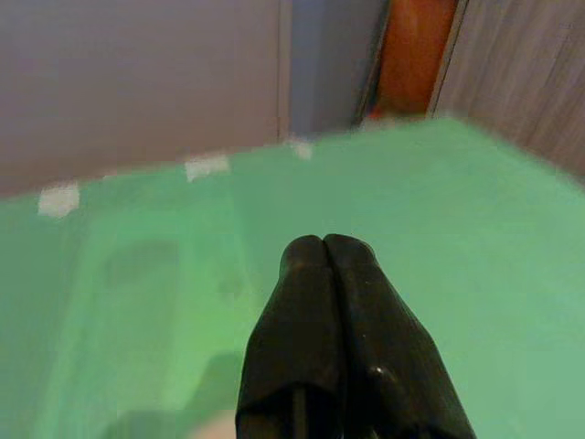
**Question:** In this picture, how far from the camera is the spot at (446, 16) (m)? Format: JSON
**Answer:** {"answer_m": 0.856}

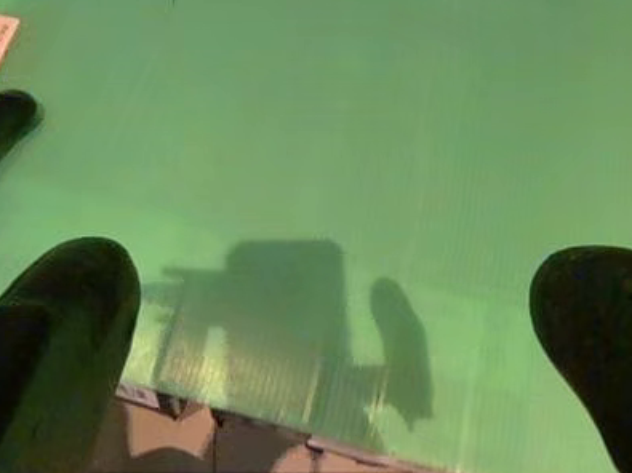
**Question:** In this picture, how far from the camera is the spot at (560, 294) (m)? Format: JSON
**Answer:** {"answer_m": 0.093}

